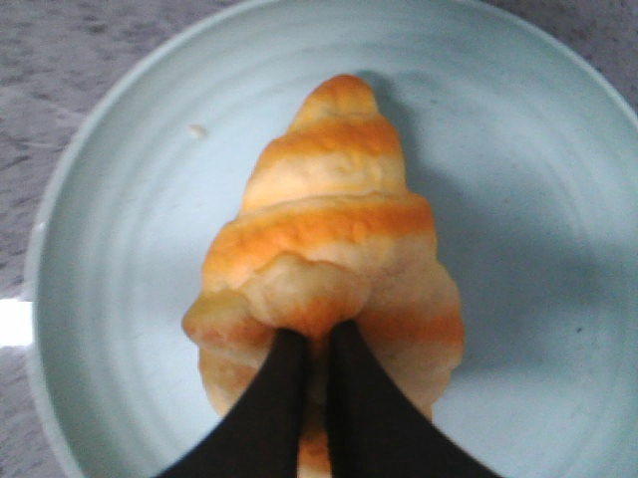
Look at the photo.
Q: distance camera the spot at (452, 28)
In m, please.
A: 0.147
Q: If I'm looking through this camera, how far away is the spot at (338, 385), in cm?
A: 9.0
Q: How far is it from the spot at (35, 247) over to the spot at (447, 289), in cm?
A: 11.5
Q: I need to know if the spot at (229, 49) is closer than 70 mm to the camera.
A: nope
